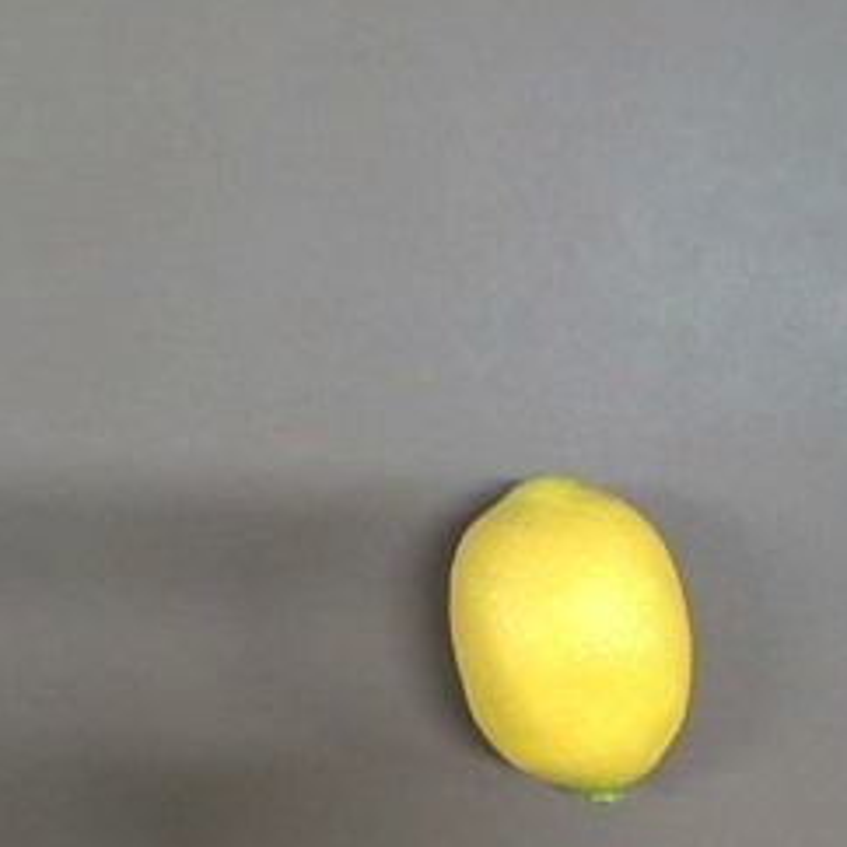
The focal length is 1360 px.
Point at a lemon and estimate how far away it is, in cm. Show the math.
Pixel: (565, 638)
Edges: (570, 477), (570, 789)
Size in pixels = 789 - 477 = 312 px
Physical size: about 8.3 cm
Depth = focal length * physical size / size in pixels = 1360 * 8.3 / 312 = 36.2 cm
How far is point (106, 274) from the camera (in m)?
0.393
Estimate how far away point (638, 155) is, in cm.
38.3
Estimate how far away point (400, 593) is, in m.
0.405
